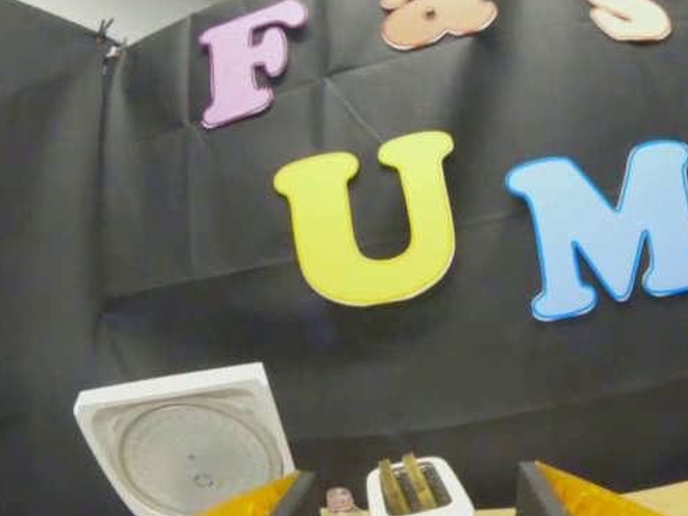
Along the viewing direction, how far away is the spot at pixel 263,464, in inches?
20.9 inches
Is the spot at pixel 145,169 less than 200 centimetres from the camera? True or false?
true
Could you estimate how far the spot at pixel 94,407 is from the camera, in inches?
18.1 inches
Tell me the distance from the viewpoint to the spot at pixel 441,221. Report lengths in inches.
31.6 inches
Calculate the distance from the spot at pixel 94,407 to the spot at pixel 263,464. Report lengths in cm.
23.4 centimetres
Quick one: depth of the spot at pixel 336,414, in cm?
85.2 centimetres
